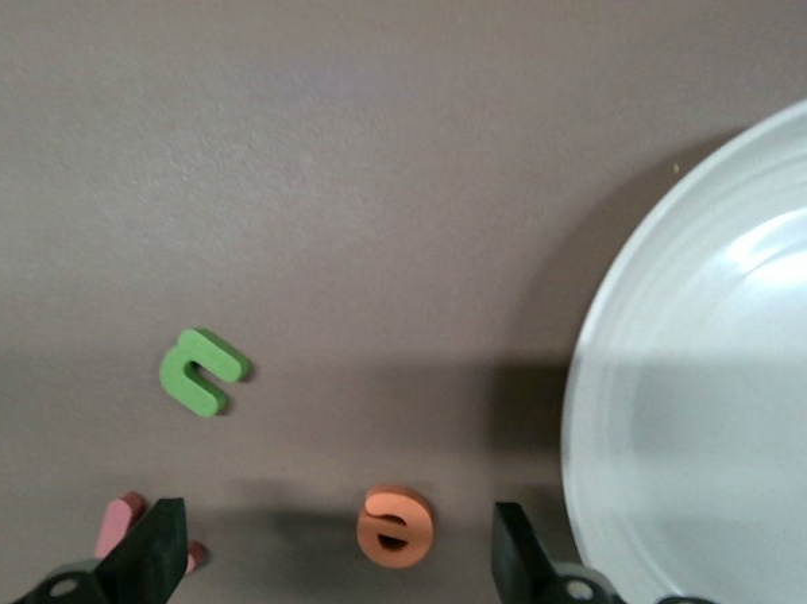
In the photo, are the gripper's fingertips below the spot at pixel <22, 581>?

no

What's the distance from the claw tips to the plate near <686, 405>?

4.5 inches

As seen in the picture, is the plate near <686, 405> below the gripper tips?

no

